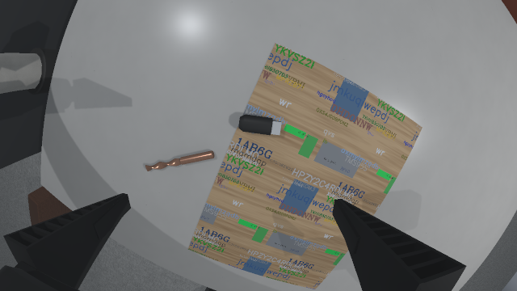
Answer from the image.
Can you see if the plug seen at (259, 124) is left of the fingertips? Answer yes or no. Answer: no
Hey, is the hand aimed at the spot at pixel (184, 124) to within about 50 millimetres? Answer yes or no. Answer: no
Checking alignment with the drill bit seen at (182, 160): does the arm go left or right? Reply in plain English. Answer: Left, no doubt.
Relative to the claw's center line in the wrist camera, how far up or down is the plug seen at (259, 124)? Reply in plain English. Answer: Estimate: 10 millimetres up.
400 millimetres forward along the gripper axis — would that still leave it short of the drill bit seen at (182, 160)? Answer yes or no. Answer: no
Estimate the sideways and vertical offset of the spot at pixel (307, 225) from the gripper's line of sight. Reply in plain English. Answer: Translate 91 millimetres to the right and 150 millimetres down.
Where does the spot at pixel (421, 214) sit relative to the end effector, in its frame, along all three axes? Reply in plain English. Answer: 317 millimetres to the right, 152 millimetres down and 195 millimetres forward in the gripper frame.
